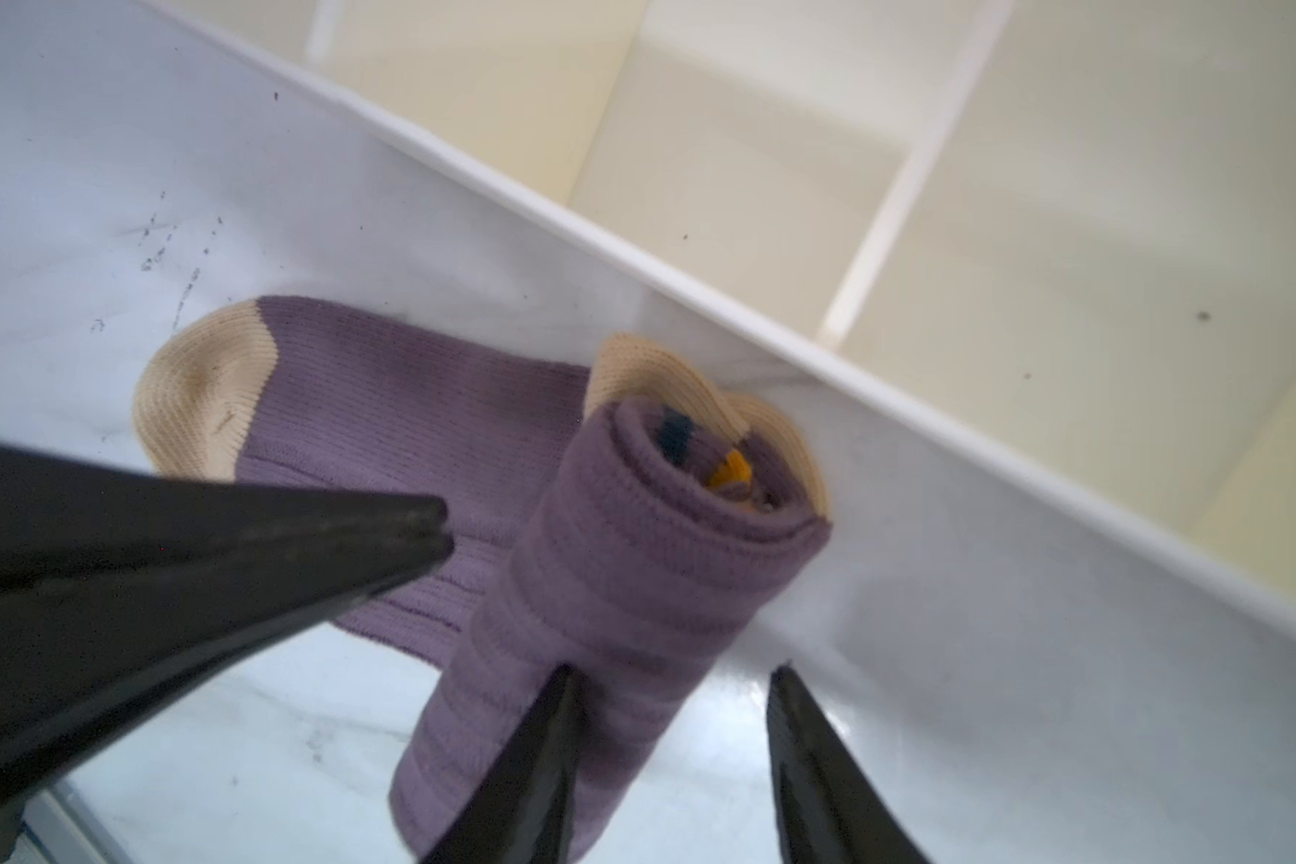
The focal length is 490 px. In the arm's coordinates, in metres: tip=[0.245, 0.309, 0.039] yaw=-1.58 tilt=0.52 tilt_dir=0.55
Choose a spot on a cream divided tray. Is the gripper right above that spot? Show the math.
Cream divided tray: at (1050, 205)
Spot straight below the gripper: (666, 698)
Offset right in the image ≈ 0.070 m
Offset up in the image ≈ 0.088 m
Image right, in the arm's axes = (cos(yaw), sin(yaw)) = (cos(-1.58), sin(-1.58)) = (-0.009, -1.000)
Image up, in the arm's axes = (-sin(yaw), cos(yaw)) = (1.000, -0.009)
Move = offset right × image right + offset up × image up = 0.070 × (-0.009, -1.000) + 0.088 × (1.000, -0.009) = (0.087, -0.071) m
New position = tip + move = (0.245, 0.309) + (0.087, -0.071) = (0.332, 0.238) m
Distance to move = √(0.087² + (-0.071)²) = 0.112 m
Lined up (within 0.02 m)? 0.112 ≥ 0.02, so no
